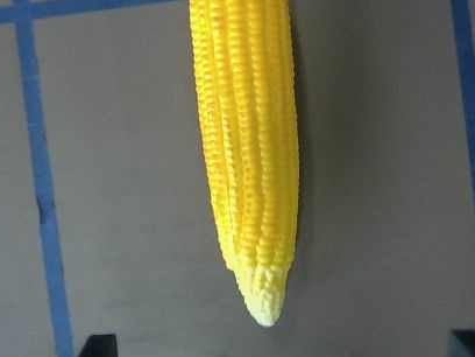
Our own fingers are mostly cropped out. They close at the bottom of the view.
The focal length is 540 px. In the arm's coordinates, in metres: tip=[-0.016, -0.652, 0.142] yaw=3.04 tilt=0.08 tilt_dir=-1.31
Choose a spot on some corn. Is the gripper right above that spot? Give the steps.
Corn: pixel (239, 14)
Going straight down, the gripper lands at: (268, 263)
Offset right in the picture ≈ -0.012 m
Offset up in the picture ≈ 0.119 m
Picture right, in the arm's axes = (cos(yaw), sin(yaw)) = (cos(3.04), sin(3.04)) = (-0.995, 0.101)
Picture up, in the arm's axes = (-sin(yaw), cos(yaw)) = (-0.101, -0.995)
Move = offset right · picture right + offset up · picture up = -0.012 · (-0.995, 0.101) + 0.119 · (-0.101, -0.995) = (0.000, -0.120) m
Target = tip + move = (-0.016, -0.652) + (0.000, -0.120) = (-0.016, -0.772) m
Length of the move = √(0.000² + (-0.120)²) = 0.120 m
Lined up (within 0.02 m)? 0.120 ≥ 0.02, so no
